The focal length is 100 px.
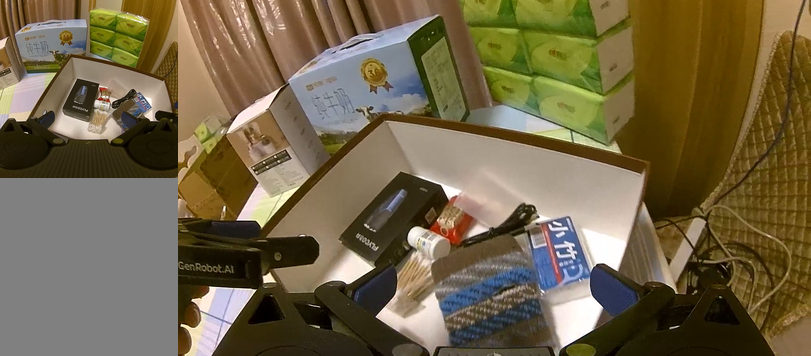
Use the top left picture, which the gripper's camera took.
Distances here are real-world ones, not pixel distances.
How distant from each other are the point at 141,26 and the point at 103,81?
0.267m

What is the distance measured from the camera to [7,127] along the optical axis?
0.064 m

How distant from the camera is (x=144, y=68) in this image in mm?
799

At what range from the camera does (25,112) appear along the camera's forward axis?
0.970 feet

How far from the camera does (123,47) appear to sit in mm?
420

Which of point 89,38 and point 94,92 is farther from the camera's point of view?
point 89,38

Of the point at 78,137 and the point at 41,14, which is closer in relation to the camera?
the point at 78,137

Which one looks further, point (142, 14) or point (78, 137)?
point (142, 14)

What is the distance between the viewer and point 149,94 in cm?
35.1

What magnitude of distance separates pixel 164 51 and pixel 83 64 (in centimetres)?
75.9

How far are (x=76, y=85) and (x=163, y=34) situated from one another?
769mm

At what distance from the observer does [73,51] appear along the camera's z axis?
1.171 ft

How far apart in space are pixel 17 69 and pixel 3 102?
16.7 cm

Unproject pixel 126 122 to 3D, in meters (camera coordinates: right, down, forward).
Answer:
(0.048, 0.042, 0.118)

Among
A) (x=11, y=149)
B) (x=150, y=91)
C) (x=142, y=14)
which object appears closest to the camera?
(x=11, y=149)

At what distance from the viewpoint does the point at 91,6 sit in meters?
0.601

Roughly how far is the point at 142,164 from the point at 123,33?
44.7 centimetres

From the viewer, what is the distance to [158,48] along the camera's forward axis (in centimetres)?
65.6

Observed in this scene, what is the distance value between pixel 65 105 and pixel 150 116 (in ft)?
0.986

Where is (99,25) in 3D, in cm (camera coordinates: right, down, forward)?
(4.8, -28.7, 40.1)

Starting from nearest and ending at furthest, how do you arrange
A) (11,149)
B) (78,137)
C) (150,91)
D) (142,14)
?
(11,149)
(78,137)
(150,91)
(142,14)

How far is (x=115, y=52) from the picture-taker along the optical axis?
1.521 feet

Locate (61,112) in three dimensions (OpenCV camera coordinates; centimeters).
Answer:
(-8.6, 7.5, 31.0)
